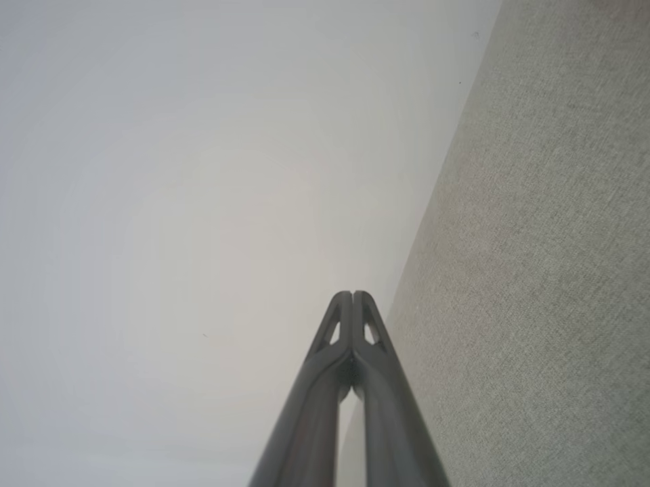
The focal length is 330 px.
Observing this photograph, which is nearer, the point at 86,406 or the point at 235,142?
the point at 235,142

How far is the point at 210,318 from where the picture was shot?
2.138 feet

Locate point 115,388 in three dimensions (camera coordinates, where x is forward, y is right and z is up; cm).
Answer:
(71.8, -43.5, -30.3)

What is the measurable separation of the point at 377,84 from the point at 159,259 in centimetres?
46.0

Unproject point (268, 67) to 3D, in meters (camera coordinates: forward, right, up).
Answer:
(0.488, -0.081, 0.254)

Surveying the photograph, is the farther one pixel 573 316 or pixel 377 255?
pixel 377 255

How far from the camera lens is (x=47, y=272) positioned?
59.2 cm

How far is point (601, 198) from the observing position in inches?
5.80

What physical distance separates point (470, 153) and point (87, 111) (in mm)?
509

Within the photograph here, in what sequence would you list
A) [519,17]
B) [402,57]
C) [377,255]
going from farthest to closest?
[377,255]
[402,57]
[519,17]

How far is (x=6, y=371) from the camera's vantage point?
2.224 feet

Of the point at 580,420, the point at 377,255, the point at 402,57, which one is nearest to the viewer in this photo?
the point at 580,420

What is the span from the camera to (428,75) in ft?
1.607

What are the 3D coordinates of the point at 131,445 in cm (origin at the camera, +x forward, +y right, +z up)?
(79.7, -44.9, -47.1)

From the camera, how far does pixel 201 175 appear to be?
54.8 centimetres

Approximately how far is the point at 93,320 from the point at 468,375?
67.1 cm

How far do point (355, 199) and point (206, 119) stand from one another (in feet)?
0.852

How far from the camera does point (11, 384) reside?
0.692m

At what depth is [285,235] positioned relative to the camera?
57.8cm

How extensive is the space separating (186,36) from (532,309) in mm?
518

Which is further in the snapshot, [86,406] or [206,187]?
[86,406]

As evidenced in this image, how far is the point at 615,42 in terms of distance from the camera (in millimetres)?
152

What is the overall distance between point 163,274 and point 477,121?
1.804 ft
